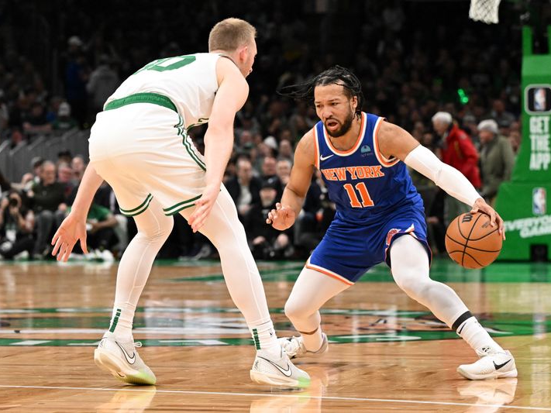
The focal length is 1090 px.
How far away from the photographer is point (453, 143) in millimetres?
14865

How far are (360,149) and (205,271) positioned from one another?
7.90m

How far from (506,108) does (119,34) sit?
33.7 feet

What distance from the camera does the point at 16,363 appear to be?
5.82 metres

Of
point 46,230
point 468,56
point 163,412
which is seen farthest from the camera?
point 468,56

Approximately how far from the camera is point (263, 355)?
16.5 ft

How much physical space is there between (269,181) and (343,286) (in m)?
9.65

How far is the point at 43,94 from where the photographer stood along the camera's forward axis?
76.9 ft

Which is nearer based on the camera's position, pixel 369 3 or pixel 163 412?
pixel 163 412

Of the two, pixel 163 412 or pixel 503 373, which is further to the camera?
pixel 503 373

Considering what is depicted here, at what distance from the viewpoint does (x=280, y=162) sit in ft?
50.4

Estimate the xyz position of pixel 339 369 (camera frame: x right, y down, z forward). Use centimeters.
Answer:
(33, 84, 560)

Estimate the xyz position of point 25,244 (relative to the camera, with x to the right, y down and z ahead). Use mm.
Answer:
(-3785, 574, 16402)

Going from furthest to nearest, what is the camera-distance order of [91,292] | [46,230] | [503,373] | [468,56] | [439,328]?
[468,56] → [46,230] → [91,292] → [439,328] → [503,373]

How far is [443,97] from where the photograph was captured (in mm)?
20752

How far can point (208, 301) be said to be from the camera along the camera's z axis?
9.43 metres

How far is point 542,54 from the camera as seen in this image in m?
14.5

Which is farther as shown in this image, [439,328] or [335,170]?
[439,328]

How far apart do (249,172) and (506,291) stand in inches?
250

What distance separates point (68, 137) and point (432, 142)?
26.7 ft

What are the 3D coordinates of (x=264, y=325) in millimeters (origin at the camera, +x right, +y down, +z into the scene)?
(-51, 558, 5074)

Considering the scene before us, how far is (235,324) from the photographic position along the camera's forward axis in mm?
7663

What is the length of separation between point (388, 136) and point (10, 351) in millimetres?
2520
